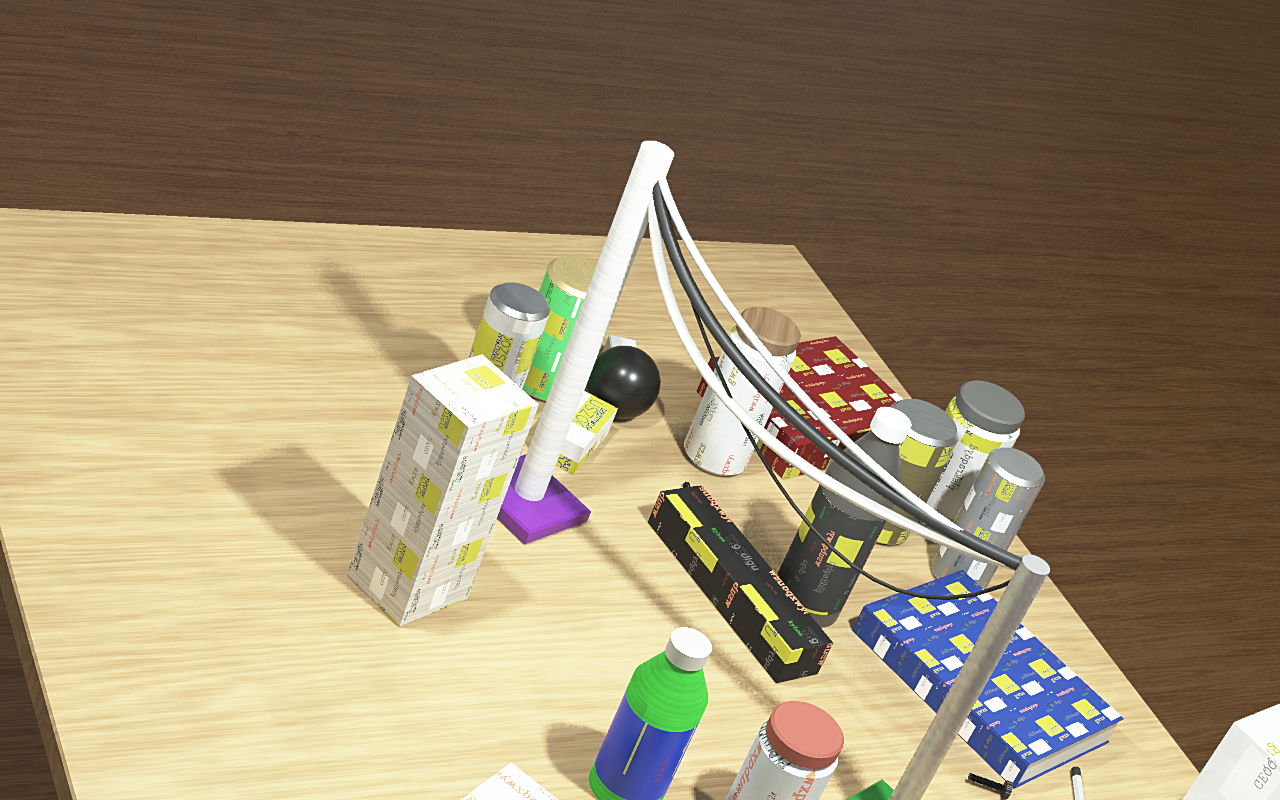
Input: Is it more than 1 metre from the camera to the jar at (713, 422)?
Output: yes
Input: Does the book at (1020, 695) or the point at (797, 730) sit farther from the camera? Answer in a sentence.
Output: The book at (1020, 695) is further.
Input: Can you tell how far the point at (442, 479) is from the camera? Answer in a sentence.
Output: I'd say 1.53 metres.
